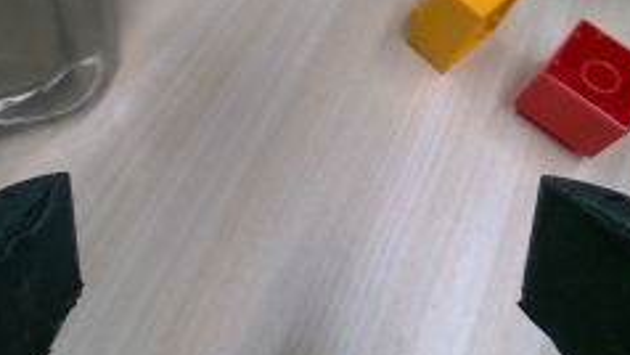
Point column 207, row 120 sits 18.7 cm from the camera.
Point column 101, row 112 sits 18.1 cm from the camera.
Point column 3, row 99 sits 17.2 cm from the camera.
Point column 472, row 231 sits 18.9 cm from the camera.
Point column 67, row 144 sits 17.4 cm from the camera.
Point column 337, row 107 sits 19.9 cm from the camera.
